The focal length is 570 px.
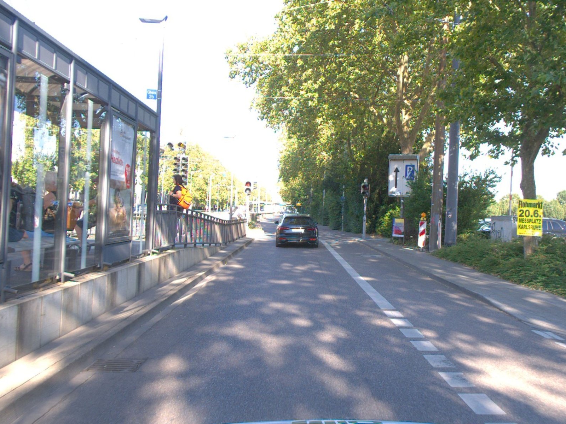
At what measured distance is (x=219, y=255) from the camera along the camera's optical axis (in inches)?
756

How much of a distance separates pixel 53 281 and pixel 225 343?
2251mm

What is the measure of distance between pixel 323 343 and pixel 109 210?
3.58m

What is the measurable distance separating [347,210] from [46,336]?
46.2 m

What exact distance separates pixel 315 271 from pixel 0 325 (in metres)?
11.2

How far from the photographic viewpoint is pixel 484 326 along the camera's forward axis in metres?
8.05

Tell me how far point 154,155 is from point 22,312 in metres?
5.79

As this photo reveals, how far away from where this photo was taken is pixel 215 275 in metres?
14.7

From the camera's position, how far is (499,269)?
15483 mm

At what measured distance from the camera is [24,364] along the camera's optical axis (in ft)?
18.1

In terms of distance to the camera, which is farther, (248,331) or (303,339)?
(248,331)

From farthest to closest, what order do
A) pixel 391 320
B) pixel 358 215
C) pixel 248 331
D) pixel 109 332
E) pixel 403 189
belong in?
1. pixel 358 215
2. pixel 403 189
3. pixel 391 320
4. pixel 248 331
5. pixel 109 332

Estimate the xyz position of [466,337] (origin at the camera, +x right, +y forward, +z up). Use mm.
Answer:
(2414, 7430, -1575)

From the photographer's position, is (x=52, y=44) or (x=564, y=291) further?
(x=564, y=291)

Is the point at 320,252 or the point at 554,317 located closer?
the point at 554,317

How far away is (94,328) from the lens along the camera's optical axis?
7.19 meters

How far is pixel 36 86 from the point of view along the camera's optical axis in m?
6.75

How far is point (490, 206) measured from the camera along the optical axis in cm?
2549

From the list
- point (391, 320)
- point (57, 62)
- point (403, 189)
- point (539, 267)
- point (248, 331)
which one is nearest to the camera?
point (57, 62)

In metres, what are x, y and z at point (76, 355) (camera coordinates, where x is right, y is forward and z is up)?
(-2.11, 5.94, -1.40)

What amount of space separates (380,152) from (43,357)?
37299 millimetres

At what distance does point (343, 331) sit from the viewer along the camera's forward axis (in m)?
7.73

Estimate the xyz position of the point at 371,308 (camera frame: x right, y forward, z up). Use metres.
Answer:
(1.51, 9.70, -1.57)
